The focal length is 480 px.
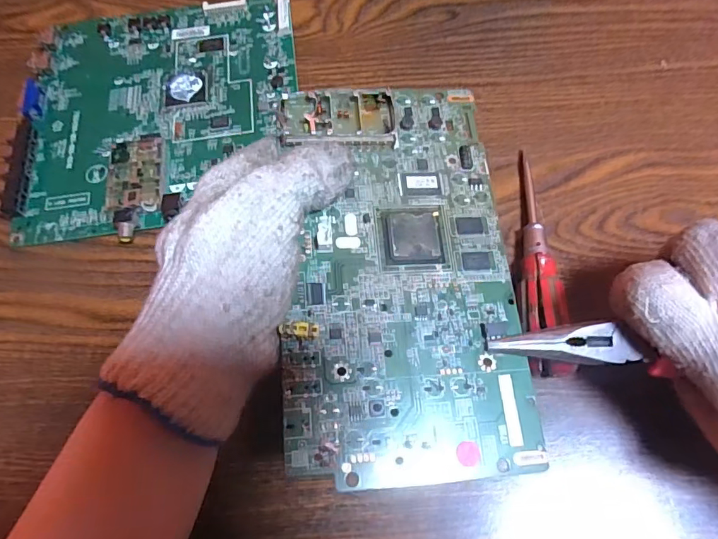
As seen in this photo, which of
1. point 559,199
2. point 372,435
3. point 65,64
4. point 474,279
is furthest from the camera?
point 65,64

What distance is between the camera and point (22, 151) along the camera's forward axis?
30.4cm

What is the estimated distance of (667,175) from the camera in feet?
0.95

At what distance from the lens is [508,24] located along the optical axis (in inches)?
13.62

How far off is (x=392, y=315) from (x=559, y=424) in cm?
11.0

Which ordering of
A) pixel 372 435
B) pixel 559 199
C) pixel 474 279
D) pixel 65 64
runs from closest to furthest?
pixel 372 435 → pixel 474 279 → pixel 559 199 → pixel 65 64

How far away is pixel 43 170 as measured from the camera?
307mm

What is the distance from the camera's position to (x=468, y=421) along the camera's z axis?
193 mm

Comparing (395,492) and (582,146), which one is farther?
(582,146)

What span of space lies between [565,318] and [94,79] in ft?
1.12

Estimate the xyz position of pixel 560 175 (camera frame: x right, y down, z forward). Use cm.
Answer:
(12.4, -5.8, 29.5)

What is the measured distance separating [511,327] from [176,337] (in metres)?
0.14

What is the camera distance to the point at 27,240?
28.7cm

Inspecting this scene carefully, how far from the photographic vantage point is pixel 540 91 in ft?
1.05

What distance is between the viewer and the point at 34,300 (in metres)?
0.28

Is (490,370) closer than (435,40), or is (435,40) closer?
(490,370)

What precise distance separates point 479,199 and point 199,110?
0.662 ft

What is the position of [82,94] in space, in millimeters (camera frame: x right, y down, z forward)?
(-191, -121, 330)

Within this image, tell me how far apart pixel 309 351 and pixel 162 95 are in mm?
232

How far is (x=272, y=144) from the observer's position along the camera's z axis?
0.22m

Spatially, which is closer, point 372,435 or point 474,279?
point 372,435

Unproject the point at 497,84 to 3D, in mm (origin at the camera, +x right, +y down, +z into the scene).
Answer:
(94, -126, 325)

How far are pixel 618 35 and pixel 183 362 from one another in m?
0.36
